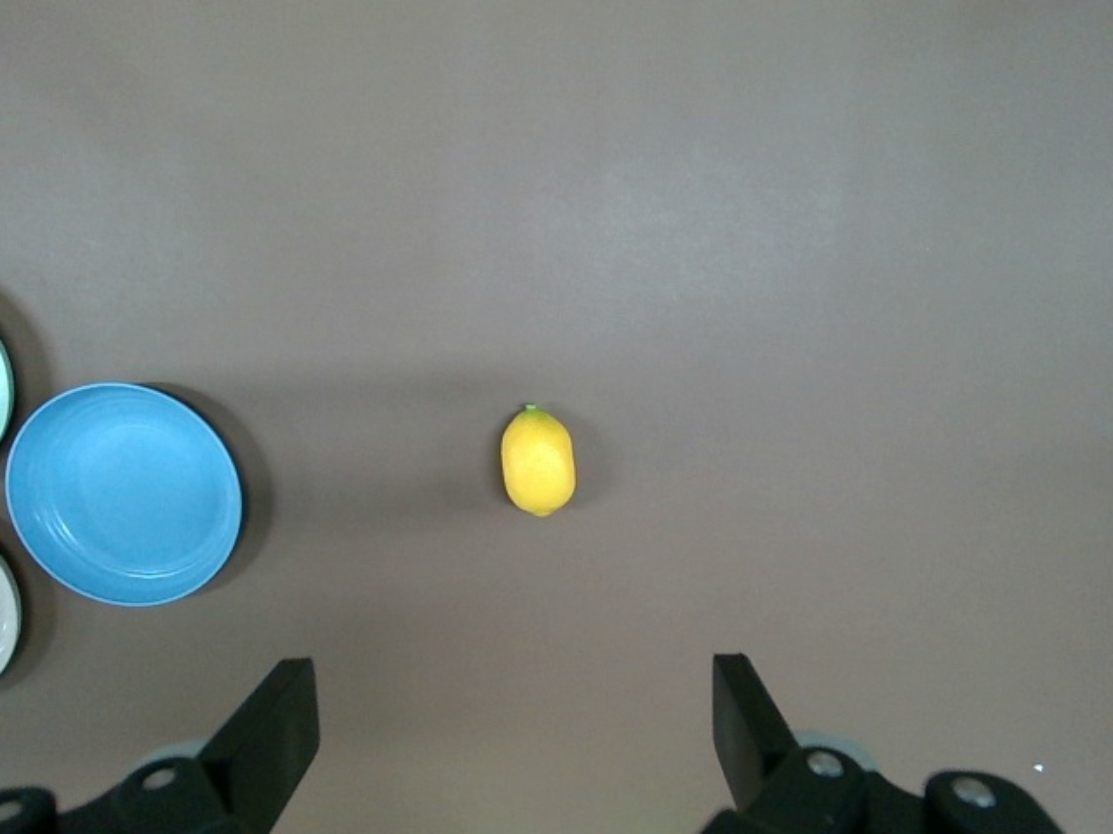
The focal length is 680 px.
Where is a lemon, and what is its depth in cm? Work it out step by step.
Pixel: (539, 464)
Endpoints: (531, 405), (544, 517)
Apparent span = √((544 - 531)² + (517 - 405)²) = 113 px
Actual span ≈ 9.3 cm
Distance = focal length × actual span / apparent span = 680 × 9.3 / 113 = 56.0 cm
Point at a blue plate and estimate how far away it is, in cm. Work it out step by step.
Pixel: (126, 499)
Endpoints: (39, 409), (210, 579)
Apparent span = √((210 - 39)² + (579 - 409)²) = 241 px
Actual span ≈ 19.7 cm
Distance = focal length × actual span / apparent span = 680 × 19.7 / 241 = 55.6 cm
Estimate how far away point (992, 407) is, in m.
0.587
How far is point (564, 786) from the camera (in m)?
0.647
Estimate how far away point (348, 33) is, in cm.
53.1
